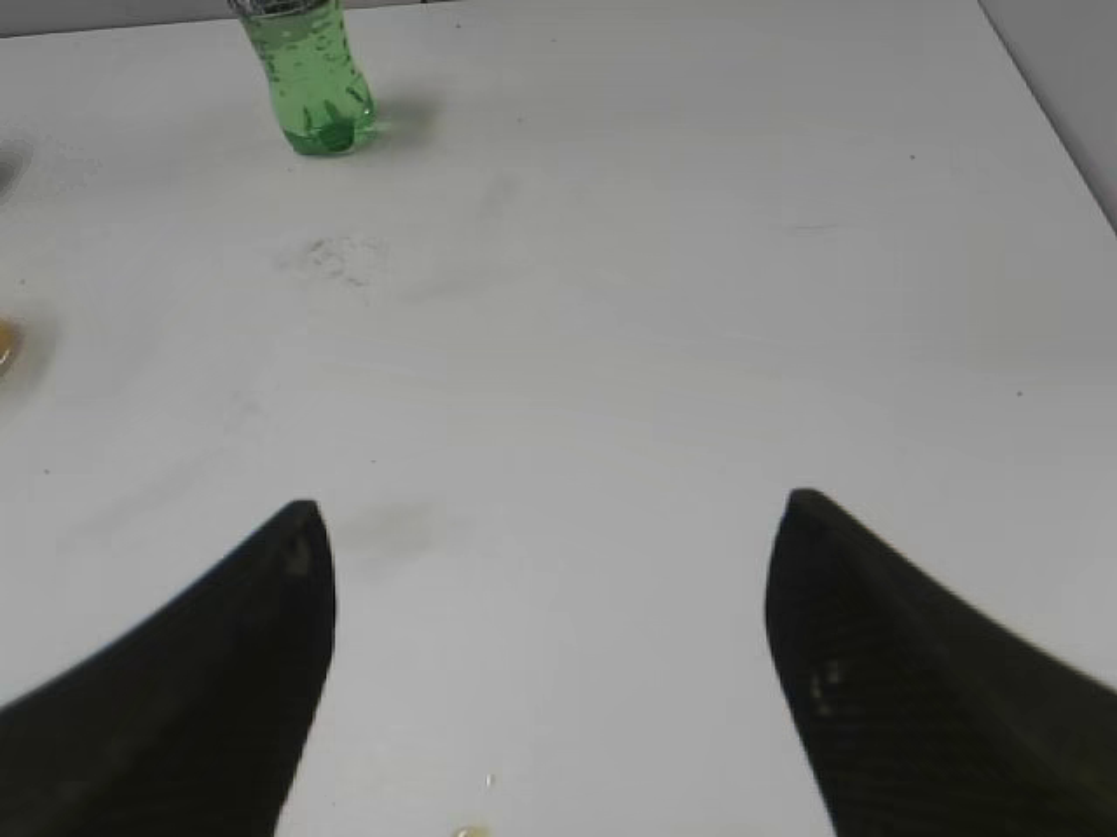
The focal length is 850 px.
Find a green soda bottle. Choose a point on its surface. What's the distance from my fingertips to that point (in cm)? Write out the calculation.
Where the fingertips would meet: at (554, 566), depth: about 12.1 cm
Green soda bottle: at (323, 105), depth: about 51.6 cm
Forward = object depth - fingertip depth = 51.6 - 12.1 = 39.5 cm
Right of the fingertips: about -14.2 cm
Down from the fingertips: about -19.4 cm
Total distance = sqrt(forward^2 + right^2 + down^2) = sqrt(39.5^2 + (-14.2)^2 + (-19.4)^2) = 46.2 cm
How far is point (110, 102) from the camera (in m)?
0.586
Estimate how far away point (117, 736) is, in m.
0.066
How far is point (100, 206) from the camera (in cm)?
52.3
